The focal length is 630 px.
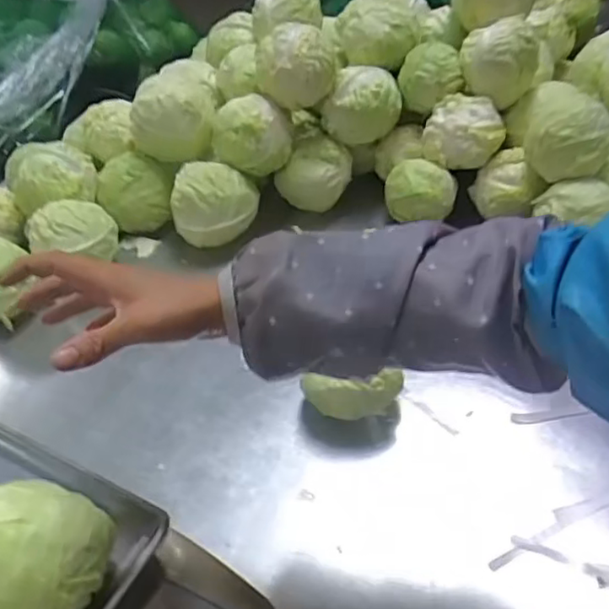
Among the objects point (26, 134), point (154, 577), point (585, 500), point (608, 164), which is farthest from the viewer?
point (26, 134)

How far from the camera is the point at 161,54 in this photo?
209.6cm

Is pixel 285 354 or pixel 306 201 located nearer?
pixel 285 354

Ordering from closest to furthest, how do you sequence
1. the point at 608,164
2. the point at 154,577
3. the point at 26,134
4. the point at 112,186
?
the point at 154,577
the point at 608,164
the point at 112,186
the point at 26,134

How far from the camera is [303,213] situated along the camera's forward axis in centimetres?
101.8

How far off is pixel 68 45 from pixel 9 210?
2.824ft

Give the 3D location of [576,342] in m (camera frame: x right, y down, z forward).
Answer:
(0.147, 0.021, 0.339)

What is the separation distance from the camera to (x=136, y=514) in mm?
506

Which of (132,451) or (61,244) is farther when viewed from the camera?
(61,244)

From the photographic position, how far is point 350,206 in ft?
3.57

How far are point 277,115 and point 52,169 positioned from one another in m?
0.34

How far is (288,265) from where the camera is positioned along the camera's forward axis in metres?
0.40

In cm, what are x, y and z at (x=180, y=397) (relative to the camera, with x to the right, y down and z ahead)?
(-15.2, 11.5, 77.2)

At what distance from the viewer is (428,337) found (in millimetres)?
405

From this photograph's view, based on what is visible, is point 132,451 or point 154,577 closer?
point 154,577

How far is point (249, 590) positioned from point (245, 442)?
0.19 meters

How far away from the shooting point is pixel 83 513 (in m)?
0.45

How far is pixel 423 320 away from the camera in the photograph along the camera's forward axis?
1.304 feet

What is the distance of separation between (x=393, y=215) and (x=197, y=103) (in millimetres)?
332

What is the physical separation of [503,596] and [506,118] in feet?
2.11

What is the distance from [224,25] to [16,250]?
1.755 feet

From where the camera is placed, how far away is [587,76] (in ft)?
2.84

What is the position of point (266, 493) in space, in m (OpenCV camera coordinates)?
(-0.039, 0.198, 0.655)
